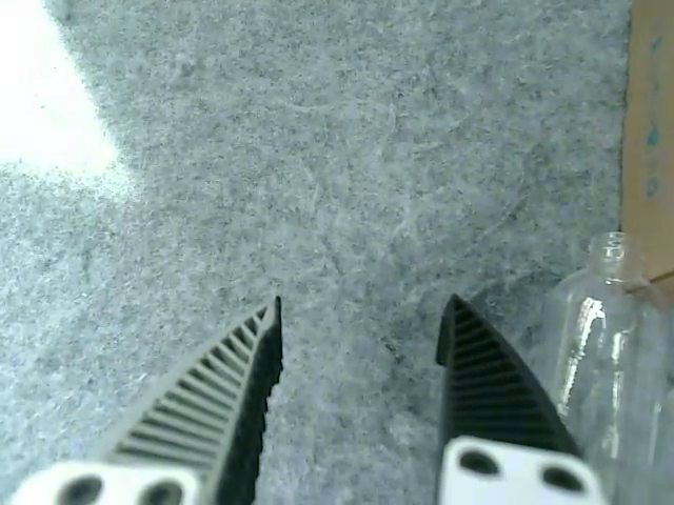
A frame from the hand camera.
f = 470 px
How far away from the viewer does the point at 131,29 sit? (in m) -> 0.241
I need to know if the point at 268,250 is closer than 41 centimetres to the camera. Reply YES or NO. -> YES.
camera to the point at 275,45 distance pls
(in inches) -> 9.2
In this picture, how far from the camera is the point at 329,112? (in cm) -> 22.2
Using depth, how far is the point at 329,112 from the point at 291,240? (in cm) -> 6.5
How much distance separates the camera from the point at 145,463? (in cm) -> 7.9
